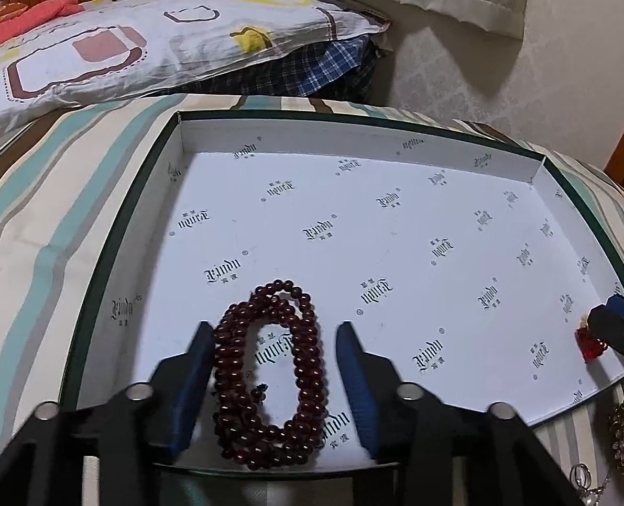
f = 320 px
Tell me the distance between the camera and the point at 442,36. Report lengths in inches. Round it.
around 26 in

Report the depth value at the point at 455,368. Report lengths in inches. Round it.
around 5 in

Depth of the point at 179,316 from the viewer? Report lengths in inches. Round it.
around 5 in

What's the depth to the point at 220,98? Report lengths in inches. Round it.
around 13 in

depth check: the point at 448,411 beyond the point at 488,114? Reply YES or NO.
NO

How far are the point at 179,316 and the point at 455,368 from each other? Report lengths in inches. Round it.
around 5 in

